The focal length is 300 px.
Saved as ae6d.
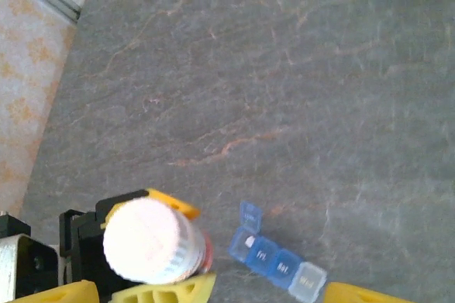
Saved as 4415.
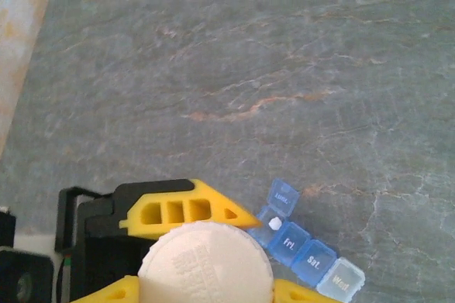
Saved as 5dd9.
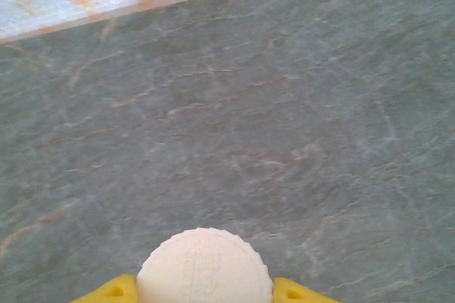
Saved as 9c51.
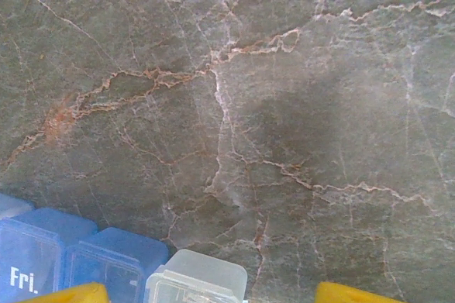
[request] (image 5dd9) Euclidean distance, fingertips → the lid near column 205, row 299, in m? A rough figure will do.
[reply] 0.01
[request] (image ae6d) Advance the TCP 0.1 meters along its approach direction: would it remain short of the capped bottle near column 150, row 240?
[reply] no
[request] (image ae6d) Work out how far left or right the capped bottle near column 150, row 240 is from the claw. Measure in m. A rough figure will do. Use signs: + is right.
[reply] -0.03
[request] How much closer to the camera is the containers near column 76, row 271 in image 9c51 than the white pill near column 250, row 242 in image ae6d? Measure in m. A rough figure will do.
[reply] 0.28
